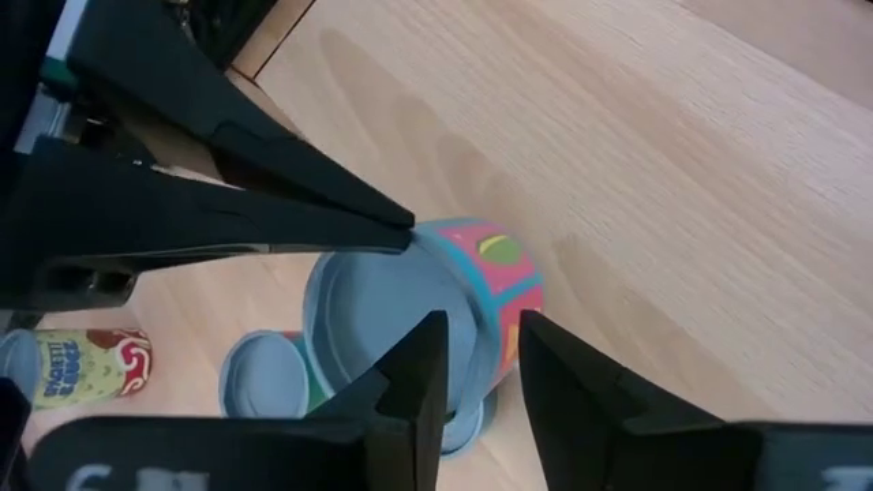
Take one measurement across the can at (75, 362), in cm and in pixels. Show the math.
Physical size ≈ 5.7 cm
Edge pixels: (75, 331), (76, 403)
Apparent size = √((76 - 75)² + (403 - 331)²) = 72 px
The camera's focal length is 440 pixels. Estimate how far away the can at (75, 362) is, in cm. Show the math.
Depth = focal length · physical size / apparent size = 440 · 5.7 / 72 = 34.8 cm
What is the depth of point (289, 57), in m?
0.330
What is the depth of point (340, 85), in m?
0.307
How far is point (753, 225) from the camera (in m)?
0.203
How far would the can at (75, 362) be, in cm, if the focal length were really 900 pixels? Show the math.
Depth = focal length · physical size / apparent size = 900 · 5.7 / 72 = 71.2 cm
